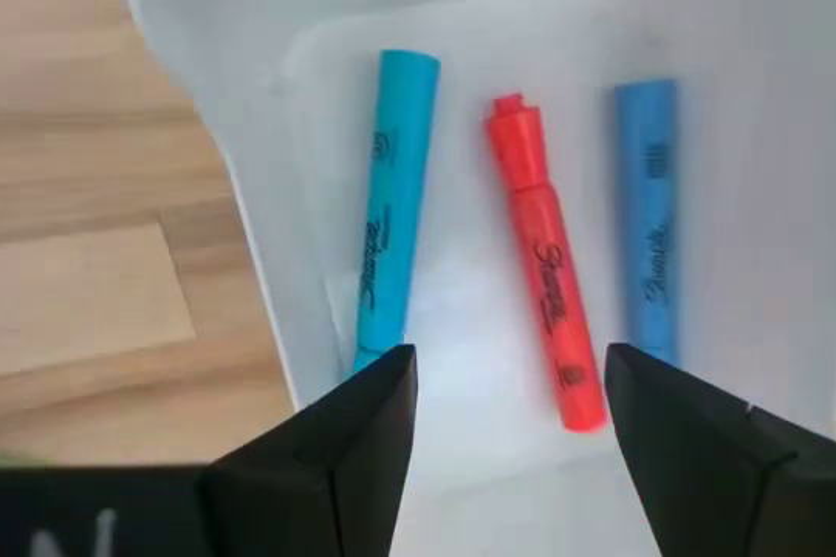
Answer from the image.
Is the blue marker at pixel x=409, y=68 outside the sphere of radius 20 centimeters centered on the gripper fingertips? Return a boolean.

False

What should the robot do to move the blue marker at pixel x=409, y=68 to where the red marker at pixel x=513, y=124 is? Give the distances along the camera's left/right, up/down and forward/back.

3.1 centimeters right, 1.3 centimeters down, 1.1 centimeters forward

